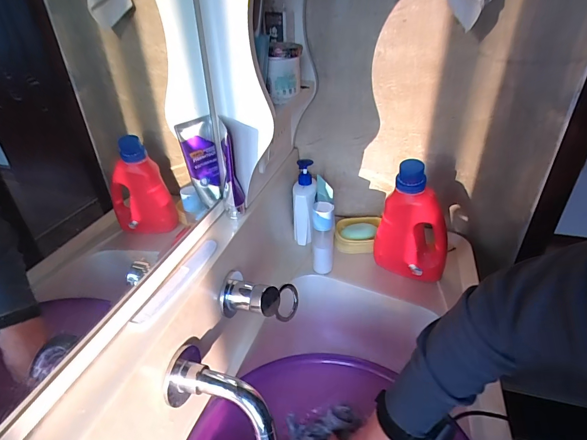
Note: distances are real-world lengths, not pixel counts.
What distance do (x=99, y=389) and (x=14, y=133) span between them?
6.849 ft

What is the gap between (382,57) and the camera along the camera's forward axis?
0.63m

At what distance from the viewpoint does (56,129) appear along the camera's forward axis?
178.7 centimetres

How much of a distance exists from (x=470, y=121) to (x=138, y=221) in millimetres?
738

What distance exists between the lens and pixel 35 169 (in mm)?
1995

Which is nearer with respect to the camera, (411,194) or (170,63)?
(170,63)

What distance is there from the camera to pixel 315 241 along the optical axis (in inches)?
27.93

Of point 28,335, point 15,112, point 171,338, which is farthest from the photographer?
point 15,112

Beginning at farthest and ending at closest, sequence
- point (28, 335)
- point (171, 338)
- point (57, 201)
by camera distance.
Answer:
point (57, 201) → point (28, 335) → point (171, 338)

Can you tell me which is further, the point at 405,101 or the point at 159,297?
the point at 405,101

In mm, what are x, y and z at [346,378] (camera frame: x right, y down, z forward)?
(86, 258, 578)

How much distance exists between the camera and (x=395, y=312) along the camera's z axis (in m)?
0.71

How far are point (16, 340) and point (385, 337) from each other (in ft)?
2.16

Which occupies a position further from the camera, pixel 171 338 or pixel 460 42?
pixel 460 42

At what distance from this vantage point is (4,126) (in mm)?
1848

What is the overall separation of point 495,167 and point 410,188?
23.0 cm

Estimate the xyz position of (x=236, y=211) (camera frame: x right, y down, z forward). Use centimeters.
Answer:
(-9.3, -1.4, 57.7)

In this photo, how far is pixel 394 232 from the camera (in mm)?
684

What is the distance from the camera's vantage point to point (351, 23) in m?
0.62

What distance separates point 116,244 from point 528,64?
910mm

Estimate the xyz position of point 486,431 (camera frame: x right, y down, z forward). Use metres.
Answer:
(0.245, 0.268, 0.450)

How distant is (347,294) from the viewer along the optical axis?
73.9cm

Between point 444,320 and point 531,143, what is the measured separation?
17.86 inches
